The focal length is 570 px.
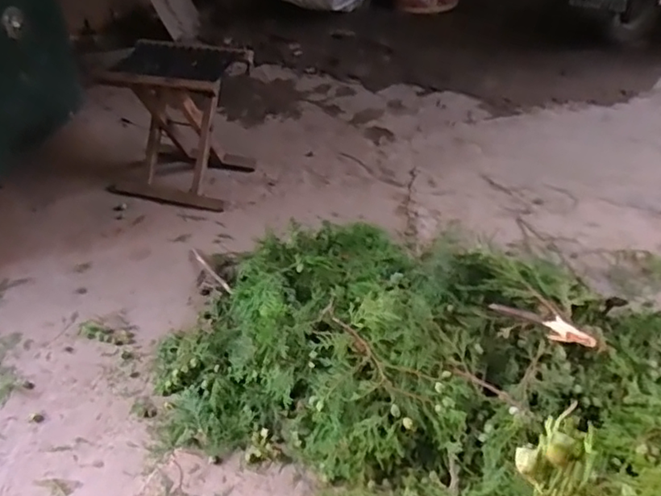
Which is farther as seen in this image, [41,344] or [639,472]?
[41,344]

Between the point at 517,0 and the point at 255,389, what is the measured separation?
2.036m

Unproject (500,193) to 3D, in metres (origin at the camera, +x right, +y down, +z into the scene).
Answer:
(0.393, -0.129, 1.429)

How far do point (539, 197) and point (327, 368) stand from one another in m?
0.801

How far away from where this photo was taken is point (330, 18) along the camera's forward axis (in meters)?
2.227

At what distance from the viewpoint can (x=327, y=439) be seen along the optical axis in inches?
34.25

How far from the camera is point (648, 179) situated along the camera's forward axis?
4.796 feet

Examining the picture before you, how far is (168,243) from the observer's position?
1.278 m

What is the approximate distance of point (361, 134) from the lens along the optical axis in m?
1.682

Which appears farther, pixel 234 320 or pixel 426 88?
pixel 426 88

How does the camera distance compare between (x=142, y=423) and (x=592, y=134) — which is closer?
(x=142, y=423)

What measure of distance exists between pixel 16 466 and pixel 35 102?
934mm

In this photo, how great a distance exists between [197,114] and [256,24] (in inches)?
40.35

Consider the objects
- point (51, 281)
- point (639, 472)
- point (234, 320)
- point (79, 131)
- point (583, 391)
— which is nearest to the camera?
point (639, 472)

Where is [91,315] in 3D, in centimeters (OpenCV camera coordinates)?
(-48.9, 13.9, 111.1)

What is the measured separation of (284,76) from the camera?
1.947 meters

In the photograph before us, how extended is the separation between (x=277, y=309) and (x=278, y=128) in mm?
912

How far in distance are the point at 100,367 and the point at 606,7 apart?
5.644ft

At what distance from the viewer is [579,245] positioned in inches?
50.22

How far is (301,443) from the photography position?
913 mm

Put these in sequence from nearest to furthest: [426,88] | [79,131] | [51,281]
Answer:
[51,281], [79,131], [426,88]

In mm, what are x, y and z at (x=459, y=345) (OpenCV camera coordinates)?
(185, 144, 880)

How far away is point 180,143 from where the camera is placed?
145.7 centimetres
